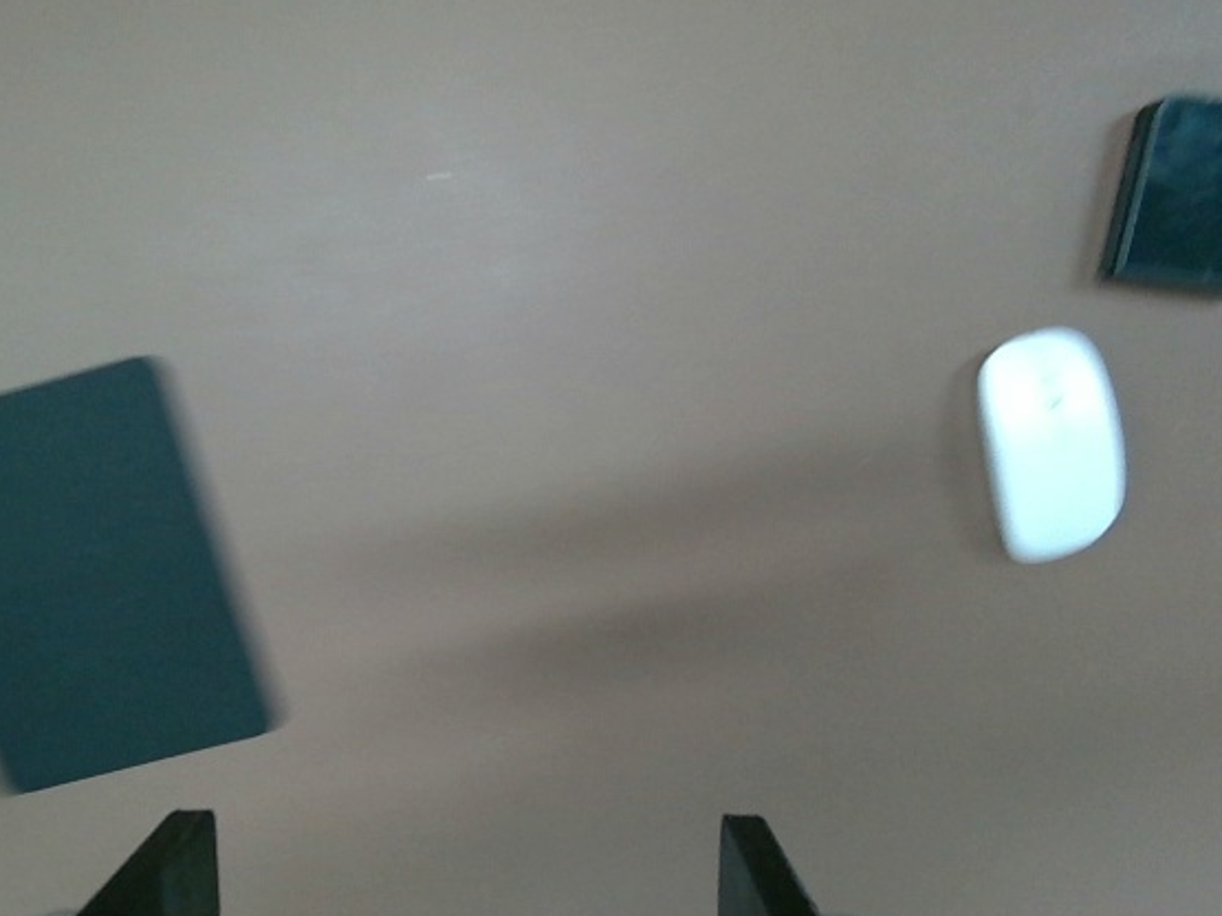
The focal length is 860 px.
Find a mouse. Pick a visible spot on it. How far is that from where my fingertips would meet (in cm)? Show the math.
Where the fingertips would meet: at (470, 834), depth ≈ 16.4 cm
Mouse: at (1053, 437), depth ≈ 41.5 cm
Ahead = object depth - fingertip depth = 41.5 - 16.4 = 25.1 cm
Right of the fingertips ≈ 27.0 cm
Down from the fingertips ≈ -9.9 cm
Straight-line distance = √(ahead² + right² + down²) = √(25.1² + 27.0² + (-9.9)²) = 38.2 cm
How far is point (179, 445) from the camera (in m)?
0.43
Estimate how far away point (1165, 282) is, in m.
0.42
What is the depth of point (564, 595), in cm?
45.0
